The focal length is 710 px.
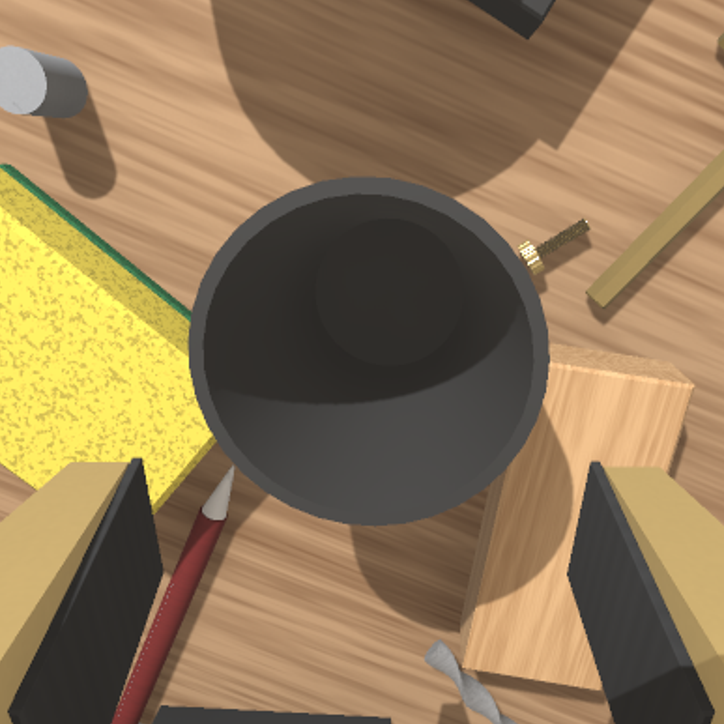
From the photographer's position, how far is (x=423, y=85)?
194mm

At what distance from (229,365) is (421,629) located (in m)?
0.138

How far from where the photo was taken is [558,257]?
0.665ft

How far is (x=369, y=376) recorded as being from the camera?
20.4 cm

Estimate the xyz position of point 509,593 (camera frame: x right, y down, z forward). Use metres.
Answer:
(0.044, 0.069, 0.207)

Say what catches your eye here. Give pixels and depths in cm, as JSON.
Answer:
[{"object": "cup", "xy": [369, 350], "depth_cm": 21.2}, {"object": "cap", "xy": [36, 83], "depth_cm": 18.2}, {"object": "bolt", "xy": [550, 246], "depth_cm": 19.6}, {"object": "sponge", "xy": [32, 333], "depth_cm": 19.2}, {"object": "block", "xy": [543, 509], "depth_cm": 19.9}]

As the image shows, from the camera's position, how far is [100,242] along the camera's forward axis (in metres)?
0.210

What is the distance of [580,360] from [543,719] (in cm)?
14.0

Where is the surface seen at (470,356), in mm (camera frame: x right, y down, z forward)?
(28, -1, 183)

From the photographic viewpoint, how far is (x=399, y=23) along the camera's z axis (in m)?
0.190

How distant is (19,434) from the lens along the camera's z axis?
201 millimetres

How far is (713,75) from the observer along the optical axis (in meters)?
0.186

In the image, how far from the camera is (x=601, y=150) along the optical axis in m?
0.194
